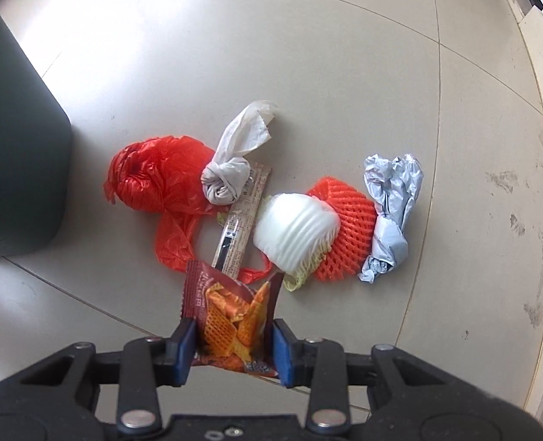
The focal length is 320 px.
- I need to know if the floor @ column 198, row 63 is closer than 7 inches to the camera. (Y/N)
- N.
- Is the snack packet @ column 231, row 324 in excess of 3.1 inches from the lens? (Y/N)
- Y.
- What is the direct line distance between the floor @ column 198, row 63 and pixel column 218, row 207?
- About 7.9 inches apart.
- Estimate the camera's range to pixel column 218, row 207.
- Pixel column 218, row 207 sits about 12.1 inches away.
